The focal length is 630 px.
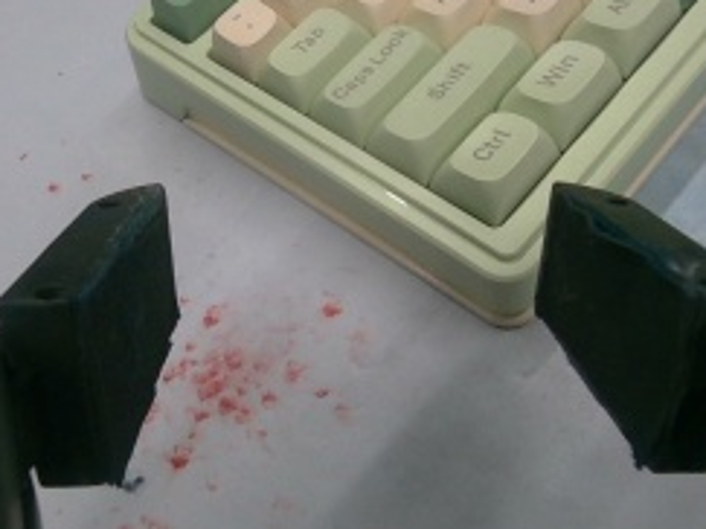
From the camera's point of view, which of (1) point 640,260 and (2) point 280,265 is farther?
(2) point 280,265

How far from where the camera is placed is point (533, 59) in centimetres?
14.6

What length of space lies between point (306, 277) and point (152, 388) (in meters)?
0.070

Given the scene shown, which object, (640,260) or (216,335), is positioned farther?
(216,335)

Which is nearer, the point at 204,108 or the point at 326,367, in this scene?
the point at 326,367

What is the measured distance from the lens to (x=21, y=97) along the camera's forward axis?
0.761 ft

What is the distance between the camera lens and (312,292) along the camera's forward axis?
0.159 meters

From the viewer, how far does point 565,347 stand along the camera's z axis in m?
0.107

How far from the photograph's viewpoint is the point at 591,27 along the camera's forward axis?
0.464ft

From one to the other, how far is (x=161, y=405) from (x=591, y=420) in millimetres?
99

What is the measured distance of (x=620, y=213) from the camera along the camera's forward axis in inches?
3.79

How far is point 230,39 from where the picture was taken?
161 mm

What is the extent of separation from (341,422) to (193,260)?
0.212 ft

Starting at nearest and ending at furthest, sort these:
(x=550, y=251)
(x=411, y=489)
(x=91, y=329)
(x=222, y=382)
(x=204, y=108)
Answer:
(x=91, y=329)
(x=550, y=251)
(x=411, y=489)
(x=222, y=382)
(x=204, y=108)

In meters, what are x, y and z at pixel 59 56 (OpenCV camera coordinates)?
(-0.113, -0.080, 0.239)

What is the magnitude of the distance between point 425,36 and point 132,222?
9.2cm

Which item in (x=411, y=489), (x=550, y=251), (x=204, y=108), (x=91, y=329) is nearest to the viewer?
(x=91, y=329)

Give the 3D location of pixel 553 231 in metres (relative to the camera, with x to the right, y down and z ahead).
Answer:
(0.034, -0.006, 0.108)

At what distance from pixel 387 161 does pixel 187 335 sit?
0.223ft

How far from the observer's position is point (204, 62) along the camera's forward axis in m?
0.170

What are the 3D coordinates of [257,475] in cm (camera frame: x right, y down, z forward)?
(-2.1, 4.7, 13.9)

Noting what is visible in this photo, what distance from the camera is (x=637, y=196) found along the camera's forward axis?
0.494 ft

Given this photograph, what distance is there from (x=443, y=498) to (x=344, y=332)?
4.4cm
